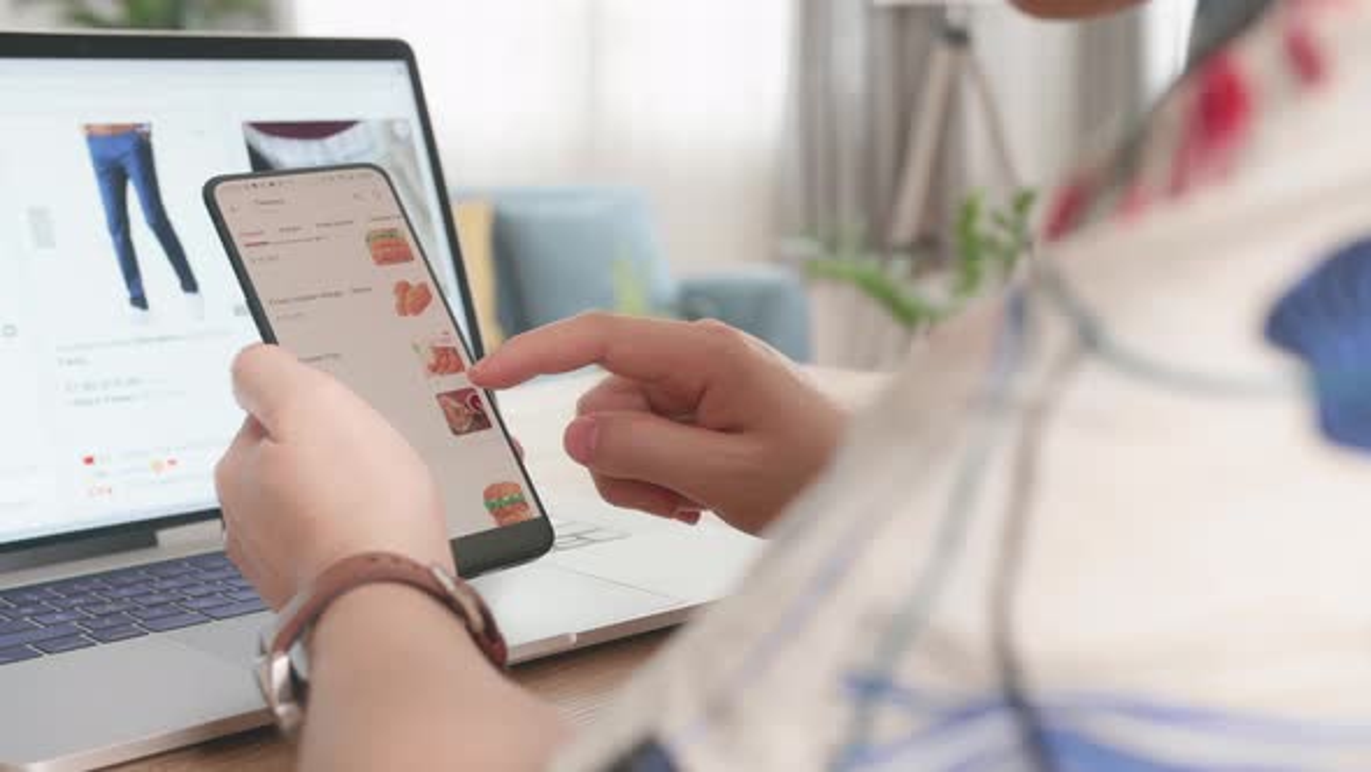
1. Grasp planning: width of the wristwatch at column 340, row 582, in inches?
about 2.3 in
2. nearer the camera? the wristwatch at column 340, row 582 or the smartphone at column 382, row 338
the wristwatch
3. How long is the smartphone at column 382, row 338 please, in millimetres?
about 159 mm
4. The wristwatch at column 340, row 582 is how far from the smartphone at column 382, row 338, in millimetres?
about 196 mm
